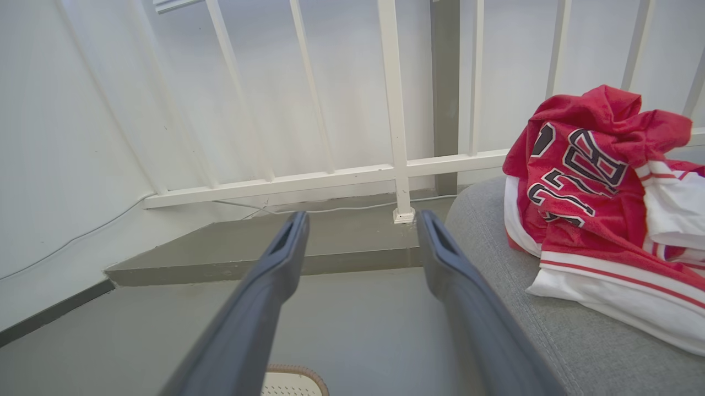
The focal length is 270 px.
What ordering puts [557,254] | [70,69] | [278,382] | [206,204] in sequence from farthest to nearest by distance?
[206,204] → [70,69] → [278,382] → [557,254]

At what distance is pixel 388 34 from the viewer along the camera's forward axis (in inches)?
24.91

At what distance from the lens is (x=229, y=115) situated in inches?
38.34

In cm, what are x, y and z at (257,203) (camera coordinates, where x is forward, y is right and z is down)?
(110.2, -38.5, 2.2)

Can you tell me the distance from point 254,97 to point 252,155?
21.7 centimetres

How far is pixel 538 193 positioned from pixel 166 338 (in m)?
0.896

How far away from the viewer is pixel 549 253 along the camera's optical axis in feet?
0.851

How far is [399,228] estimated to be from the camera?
2.763ft

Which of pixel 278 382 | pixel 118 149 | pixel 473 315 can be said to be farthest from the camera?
pixel 118 149

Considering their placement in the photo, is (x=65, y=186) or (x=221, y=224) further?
(x=221, y=224)

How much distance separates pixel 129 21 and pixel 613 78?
150.0 centimetres

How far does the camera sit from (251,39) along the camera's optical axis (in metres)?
0.876

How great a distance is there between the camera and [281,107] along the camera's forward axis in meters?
0.978

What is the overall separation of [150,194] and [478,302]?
3.687 ft

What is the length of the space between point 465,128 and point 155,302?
1173mm

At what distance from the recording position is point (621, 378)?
18.8 cm

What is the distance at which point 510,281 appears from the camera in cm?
30.4

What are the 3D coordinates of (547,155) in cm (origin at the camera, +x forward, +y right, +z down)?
(27.7, 20.5, -4.5)

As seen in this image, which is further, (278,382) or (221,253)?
(221,253)

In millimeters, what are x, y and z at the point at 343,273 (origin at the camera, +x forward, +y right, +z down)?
(807, -24, 228)

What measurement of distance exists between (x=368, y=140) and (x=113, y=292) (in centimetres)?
105.4

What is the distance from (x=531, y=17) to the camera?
2.467 ft

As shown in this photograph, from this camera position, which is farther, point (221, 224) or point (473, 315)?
point (221, 224)
